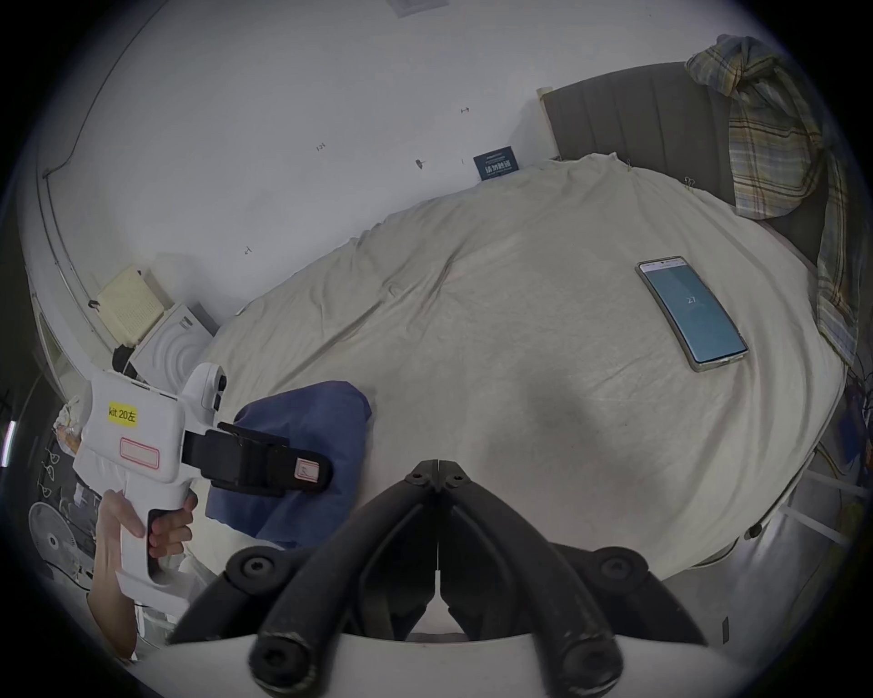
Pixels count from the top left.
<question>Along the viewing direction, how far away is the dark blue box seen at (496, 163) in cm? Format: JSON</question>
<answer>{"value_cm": 90.5}</answer>
